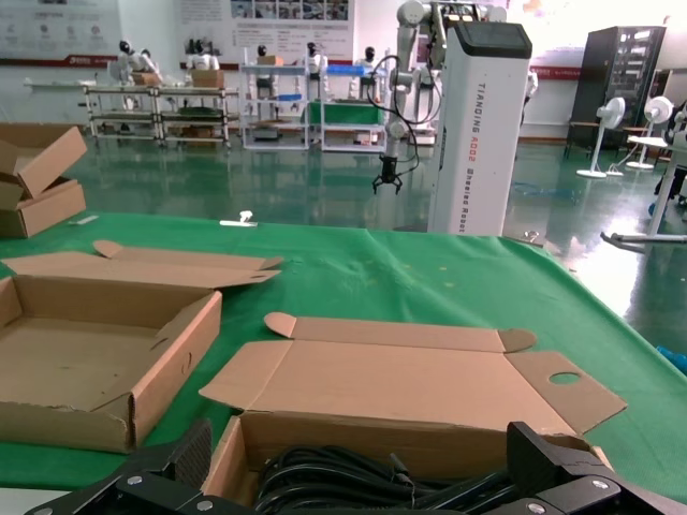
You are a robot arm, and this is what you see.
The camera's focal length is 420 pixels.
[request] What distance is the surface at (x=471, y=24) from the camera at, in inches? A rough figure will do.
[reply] Approx. 57 in
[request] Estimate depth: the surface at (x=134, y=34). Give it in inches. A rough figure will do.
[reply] Approx. 198 in
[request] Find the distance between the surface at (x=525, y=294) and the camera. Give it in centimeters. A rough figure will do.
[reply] Approx. 58 cm
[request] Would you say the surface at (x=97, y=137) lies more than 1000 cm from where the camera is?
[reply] No
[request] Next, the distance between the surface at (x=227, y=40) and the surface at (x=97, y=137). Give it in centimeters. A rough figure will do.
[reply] Approx. 195 cm
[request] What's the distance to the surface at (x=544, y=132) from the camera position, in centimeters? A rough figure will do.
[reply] Approx. 523 cm
